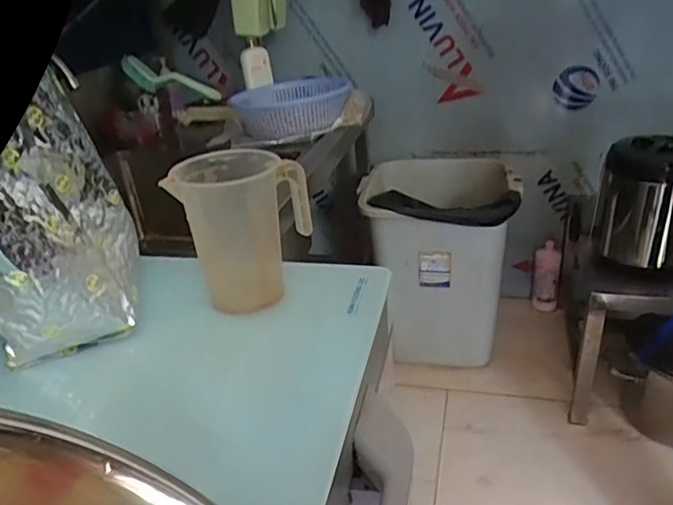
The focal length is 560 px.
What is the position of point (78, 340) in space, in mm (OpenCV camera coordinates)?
(-215, 73, 466)

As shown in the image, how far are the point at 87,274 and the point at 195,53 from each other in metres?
1.382

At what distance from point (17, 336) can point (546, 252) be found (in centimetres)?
158.2

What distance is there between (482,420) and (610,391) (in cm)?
32.2

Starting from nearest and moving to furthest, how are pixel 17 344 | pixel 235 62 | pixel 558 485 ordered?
pixel 17 344 < pixel 558 485 < pixel 235 62

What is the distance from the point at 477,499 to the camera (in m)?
1.244

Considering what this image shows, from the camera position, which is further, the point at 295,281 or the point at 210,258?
the point at 295,281

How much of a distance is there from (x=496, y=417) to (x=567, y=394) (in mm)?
219

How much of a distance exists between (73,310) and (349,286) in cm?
24.1

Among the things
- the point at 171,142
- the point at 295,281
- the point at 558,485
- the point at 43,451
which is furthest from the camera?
the point at 171,142

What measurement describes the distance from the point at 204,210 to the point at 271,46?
127.8 centimetres

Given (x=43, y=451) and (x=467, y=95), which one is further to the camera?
(x=467, y=95)

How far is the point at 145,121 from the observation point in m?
1.396

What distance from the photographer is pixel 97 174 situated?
1.618 feet

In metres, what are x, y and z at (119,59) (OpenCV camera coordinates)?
(-0.525, -0.466, 1.353)

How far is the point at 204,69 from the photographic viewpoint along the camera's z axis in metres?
1.696

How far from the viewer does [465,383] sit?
1.542 m

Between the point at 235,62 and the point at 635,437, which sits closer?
the point at 635,437

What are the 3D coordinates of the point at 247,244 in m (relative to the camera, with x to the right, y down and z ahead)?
(-0.076, -0.006, 0.476)

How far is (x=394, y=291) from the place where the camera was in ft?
4.911

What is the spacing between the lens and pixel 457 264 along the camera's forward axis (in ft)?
4.641

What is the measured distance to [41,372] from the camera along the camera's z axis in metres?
0.466

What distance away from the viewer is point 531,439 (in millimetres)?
1409
